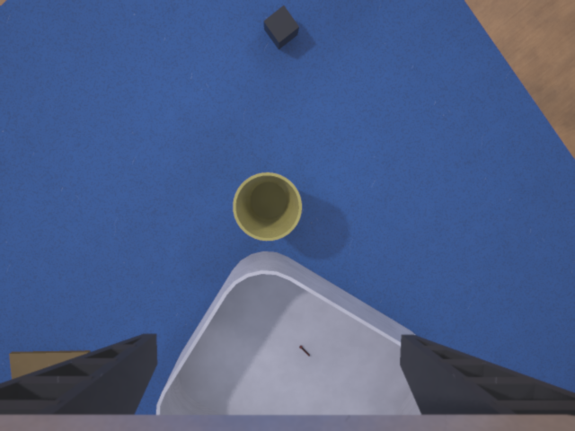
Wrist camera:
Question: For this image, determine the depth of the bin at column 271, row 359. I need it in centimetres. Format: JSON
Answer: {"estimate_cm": 52.1}

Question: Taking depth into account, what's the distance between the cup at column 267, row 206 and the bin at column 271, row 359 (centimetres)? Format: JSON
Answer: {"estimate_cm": 20.6}

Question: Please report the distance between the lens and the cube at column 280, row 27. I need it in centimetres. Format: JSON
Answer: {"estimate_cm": 43.9}

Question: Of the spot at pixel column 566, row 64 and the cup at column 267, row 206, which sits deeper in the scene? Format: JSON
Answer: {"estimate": "spot at pixel column 566, row 64"}

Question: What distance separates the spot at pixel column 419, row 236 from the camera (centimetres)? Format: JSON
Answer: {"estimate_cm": 50.7}

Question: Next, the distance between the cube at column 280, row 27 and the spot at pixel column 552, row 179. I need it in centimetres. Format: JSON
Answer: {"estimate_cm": 39.3}

